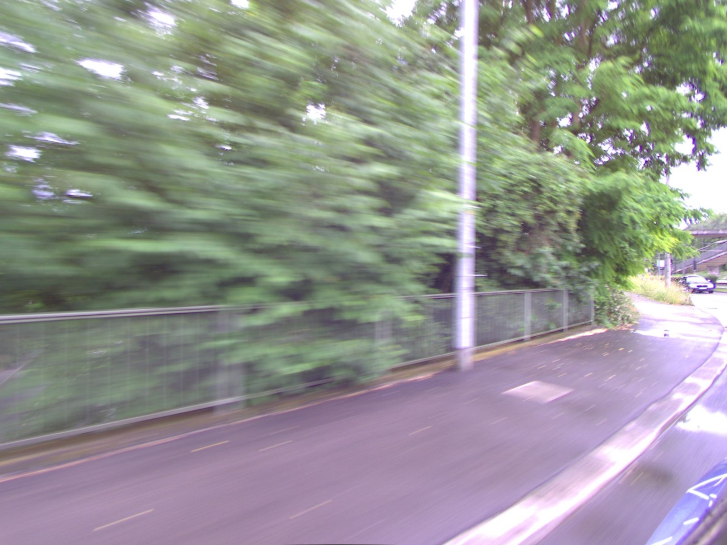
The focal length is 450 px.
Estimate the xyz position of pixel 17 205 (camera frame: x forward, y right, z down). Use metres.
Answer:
(3.77, -3.02, -0.56)

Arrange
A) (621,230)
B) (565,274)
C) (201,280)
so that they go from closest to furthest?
1. (201,280)
2. (621,230)
3. (565,274)

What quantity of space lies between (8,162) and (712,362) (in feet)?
31.4

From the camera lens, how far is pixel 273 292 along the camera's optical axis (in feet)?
14.5

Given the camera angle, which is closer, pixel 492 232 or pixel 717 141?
pixel 492 232

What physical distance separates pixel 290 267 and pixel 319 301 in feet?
2.32

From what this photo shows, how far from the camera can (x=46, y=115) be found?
10.6ft

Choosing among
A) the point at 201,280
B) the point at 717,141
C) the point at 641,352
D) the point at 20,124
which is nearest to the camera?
the point at 20,124

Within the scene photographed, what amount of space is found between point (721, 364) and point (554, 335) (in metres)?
2.75

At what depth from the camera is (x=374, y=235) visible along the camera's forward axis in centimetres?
527

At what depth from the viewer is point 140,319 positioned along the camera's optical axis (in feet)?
12.6

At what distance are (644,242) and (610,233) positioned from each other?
141 centimetres

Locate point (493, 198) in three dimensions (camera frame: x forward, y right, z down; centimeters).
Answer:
(915, 258, -143)

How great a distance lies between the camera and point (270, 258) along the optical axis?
456 centimetres

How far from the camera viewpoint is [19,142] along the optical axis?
10.6 ft

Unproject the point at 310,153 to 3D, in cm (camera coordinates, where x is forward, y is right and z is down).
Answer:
(377, -45, -96)

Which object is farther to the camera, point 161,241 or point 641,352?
point 641,352

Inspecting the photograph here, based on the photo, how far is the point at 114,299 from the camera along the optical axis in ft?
13.0

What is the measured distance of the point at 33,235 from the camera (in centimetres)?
377

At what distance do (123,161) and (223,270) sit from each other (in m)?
1.27

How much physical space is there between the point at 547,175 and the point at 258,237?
6.51 m

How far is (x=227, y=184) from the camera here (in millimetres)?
4442

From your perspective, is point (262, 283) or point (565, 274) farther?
point (565, 274)
